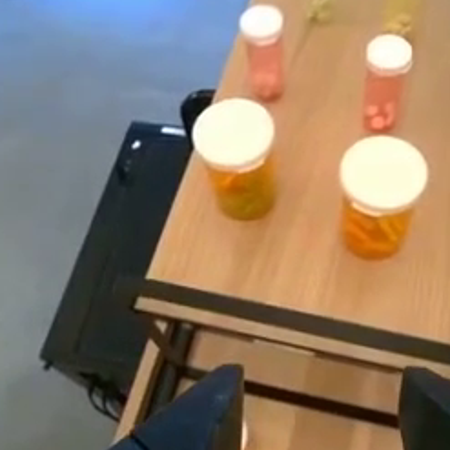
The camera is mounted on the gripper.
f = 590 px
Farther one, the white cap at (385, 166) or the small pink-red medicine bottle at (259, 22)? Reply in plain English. It would be the small pink-red medicine bottle.
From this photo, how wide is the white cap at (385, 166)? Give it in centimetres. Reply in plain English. Just about 4.6 centimetres.
